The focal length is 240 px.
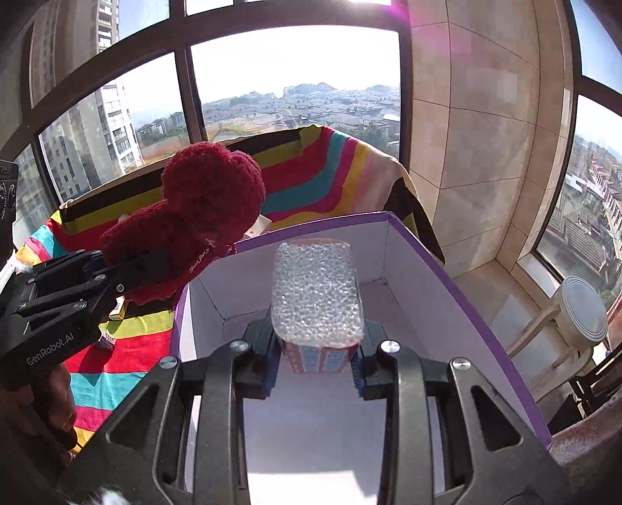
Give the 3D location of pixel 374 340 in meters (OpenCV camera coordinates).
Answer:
(0.025, 0.032, 0.085)

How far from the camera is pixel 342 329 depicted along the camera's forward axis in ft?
0.249

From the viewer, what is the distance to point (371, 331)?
0.090 meters

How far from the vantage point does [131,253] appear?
11.6 cm

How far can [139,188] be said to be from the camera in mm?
476

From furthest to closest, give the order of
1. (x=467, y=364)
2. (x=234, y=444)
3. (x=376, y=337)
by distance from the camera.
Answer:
(x=376, y=337) → (x=467, y=364) → (x=234, y=444)

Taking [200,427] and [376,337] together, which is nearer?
[200,427]

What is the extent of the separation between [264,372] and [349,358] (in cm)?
3.2

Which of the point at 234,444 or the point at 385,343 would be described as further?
the point at 385,343

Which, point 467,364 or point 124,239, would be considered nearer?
point 467,364

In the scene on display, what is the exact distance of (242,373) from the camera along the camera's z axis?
0.229 ft

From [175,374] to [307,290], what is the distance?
55mm

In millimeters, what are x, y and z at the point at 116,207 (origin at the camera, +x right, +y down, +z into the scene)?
(-494, -128, 462)

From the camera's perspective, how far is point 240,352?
75mm

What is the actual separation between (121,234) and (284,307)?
0.357 feet

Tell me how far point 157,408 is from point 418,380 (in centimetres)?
7.8

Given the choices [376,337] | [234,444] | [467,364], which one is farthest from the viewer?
[376,337]

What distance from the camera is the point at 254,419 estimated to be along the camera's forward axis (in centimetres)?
24.4

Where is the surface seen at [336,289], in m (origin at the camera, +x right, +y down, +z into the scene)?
(0.010, 0.012, 0.086)

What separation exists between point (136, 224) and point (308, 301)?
11.1 cm

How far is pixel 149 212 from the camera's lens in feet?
0.388

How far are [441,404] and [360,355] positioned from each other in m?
0.036

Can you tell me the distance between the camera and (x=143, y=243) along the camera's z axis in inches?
4.70
